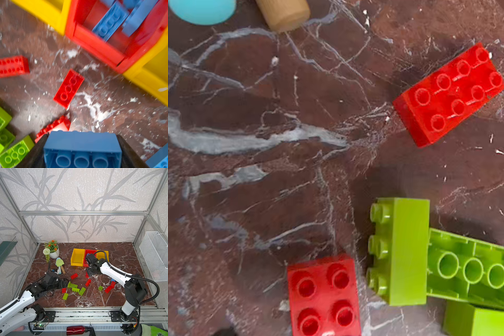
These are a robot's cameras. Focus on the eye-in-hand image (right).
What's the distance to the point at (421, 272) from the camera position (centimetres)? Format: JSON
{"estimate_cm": 17.2}

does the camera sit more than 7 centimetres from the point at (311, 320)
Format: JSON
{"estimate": true}

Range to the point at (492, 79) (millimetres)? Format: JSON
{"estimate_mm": 197}

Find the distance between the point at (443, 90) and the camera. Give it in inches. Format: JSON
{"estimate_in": 7.5}

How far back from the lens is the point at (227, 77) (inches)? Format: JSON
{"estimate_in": 7.7}

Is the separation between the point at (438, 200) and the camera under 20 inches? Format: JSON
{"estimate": true}

